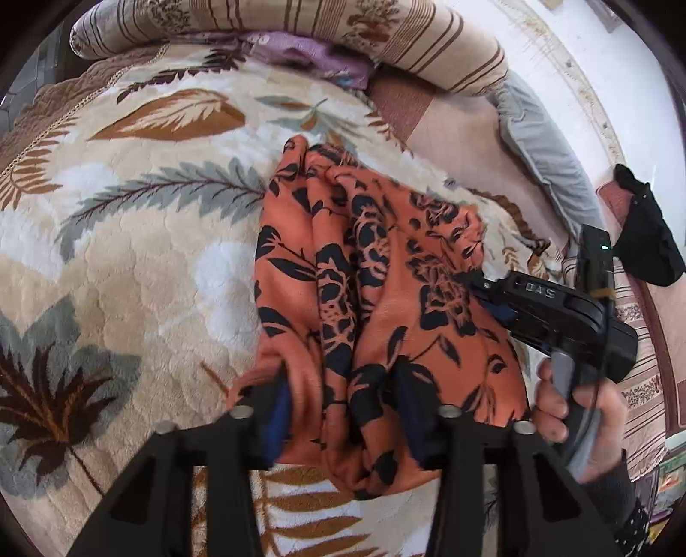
leaf-patterned blanket position in the image	column 129, row 266
the orange floral garment at column 385, row 266 depth (inches)	5.4
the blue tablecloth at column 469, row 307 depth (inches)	can't see any blue tablecloth
